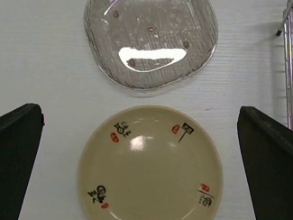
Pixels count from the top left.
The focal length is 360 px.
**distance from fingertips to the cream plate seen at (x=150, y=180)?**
The cream plate seen at (x=150, y=180) is 9.8 inches away.

